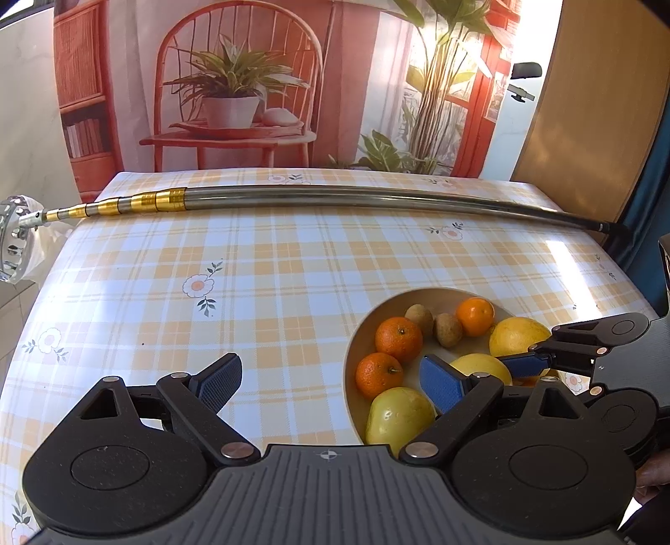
The depth at the green-yellow fruit at (400,415) is 16.3 centimetres.
Seen from the camera, the long steel telescopic pole at (335,197) lies at a depth of 39.5 centimetres.
The spot at pixel (281,86) lies at roughly 64.4 centimetres from the camera.
Between the spot at pixel (437,373) and the spot at pixel (200,216), the one more in the foreground is the spot at pixel (437,373).
Looking at the spot at pixel (322,198) and the spot at pixel (359,149), the one further back is the spot at pixel (359,149).
The difference in camera distance, the spot at pixel (329,243) minus the spot at pixel (503,403), is 26.8 centimetres.
The 3D distance between the green-yellow fruit at (400,415) and the long steel telescopic pole at (335,197) comes to 29.9 centimetres.
A straight line from the spot at pixel (503,403) to the spot at pixel (329,243) would be 28.5 centimetres long.
